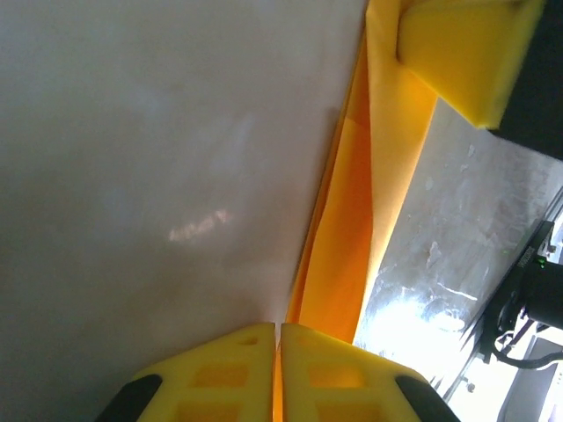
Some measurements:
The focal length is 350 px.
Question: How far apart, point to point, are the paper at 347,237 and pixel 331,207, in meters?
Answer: 0.013 m.

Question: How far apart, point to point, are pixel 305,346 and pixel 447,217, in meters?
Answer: 0.130 m.

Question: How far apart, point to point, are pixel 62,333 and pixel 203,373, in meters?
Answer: 0.028 m.

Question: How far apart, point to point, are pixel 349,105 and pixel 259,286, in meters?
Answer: 0.055 m.

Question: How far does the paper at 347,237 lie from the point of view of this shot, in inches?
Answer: 4.3 in.

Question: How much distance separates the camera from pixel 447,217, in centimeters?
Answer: 17.5 cm.

